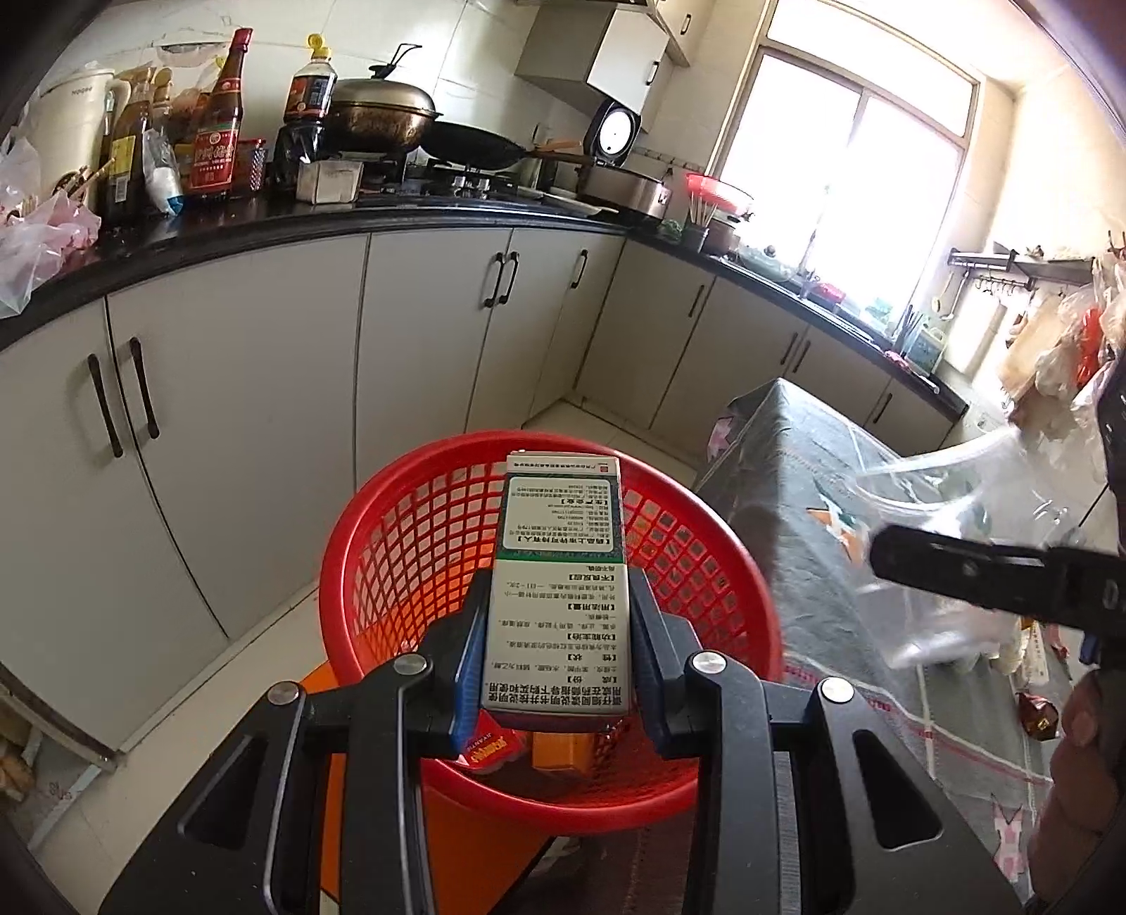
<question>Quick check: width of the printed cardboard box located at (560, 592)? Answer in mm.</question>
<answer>Just about 34 mm.</answer>
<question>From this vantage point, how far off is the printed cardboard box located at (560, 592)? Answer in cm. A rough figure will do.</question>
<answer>Estimated at 10 cm.</answer>
